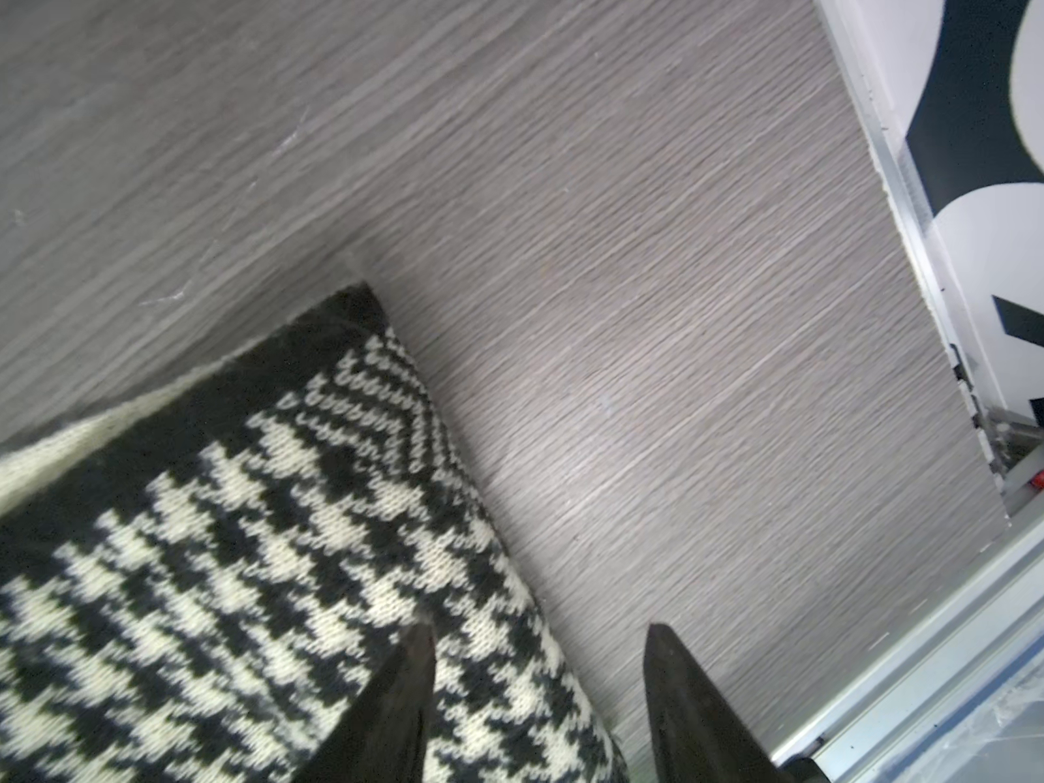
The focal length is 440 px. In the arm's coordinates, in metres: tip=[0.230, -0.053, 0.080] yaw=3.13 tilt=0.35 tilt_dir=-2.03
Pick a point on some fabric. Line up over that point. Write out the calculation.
Fabric: at (182, 605)
Spot straight below the gripper: (530, 507)
Error right in the image ≈ -0.109 m
Error up in the image ≈ -0.017 m
Image right, in the arm's axes = (cos(yaw), sin(yaw)) = (cos(3.13), sin(3.13)) = (-1.000, 0.012)
Image up, in the arm's axes = (-sin(yaw), cos(yaw)) = (-0.012, -1.000)
Move = error right · image right + error up · image up = -0.109 · (-1.000, 0.012) + (-0.017) · (-0.012, -1.000) = (0.109, 0.016) m
New position = tip + move = (0.230, -0.053) + (0.109, 0.016) = (0.339, -0.037) m
Distance to move = √(0.109² + 0.016²) = 0.110 m
Lined up before moving (within 0.02 m)? 0.110 ≥ 0.02, so no
